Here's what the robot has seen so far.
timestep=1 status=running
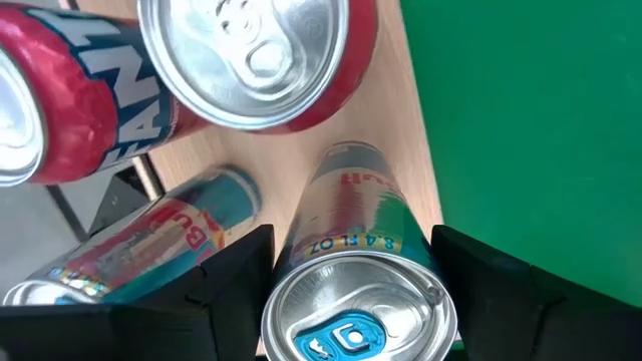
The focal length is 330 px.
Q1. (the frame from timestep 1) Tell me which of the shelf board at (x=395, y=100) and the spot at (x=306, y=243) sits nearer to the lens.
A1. The spot at (x=306, y=243)

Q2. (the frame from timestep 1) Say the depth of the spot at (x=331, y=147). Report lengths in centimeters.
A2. 23.1 centimetres

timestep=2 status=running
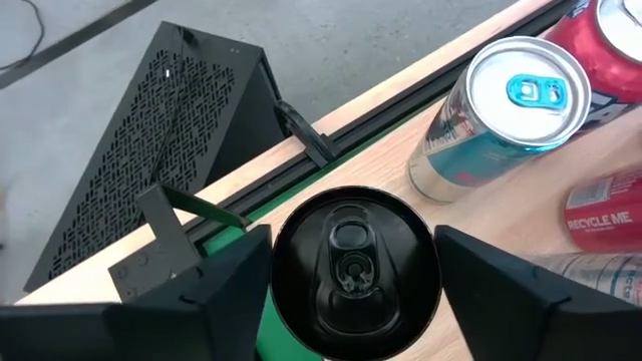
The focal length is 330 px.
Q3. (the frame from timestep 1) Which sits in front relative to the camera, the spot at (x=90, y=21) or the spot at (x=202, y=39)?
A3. The spot at (x=202, y=39)

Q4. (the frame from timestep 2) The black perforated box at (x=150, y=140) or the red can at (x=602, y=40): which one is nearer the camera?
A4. The red can

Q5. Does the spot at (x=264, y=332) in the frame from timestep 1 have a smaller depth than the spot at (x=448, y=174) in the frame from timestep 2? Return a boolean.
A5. True

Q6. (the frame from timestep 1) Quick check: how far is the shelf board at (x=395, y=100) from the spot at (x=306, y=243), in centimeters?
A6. 15.5 centimetres

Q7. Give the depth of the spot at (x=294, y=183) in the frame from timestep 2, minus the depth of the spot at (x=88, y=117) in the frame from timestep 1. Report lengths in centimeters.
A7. 17.7 centimetres

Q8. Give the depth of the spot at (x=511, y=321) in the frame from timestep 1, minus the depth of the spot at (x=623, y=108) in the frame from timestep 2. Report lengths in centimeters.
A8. -11.5 centimetres

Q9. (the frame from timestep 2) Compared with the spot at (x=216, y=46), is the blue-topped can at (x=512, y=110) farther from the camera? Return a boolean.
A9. False

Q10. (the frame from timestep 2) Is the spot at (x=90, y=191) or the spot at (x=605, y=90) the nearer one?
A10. The spot at (x=605, y=90)

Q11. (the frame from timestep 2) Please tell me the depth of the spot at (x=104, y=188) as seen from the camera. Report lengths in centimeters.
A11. 60.3 centimetres

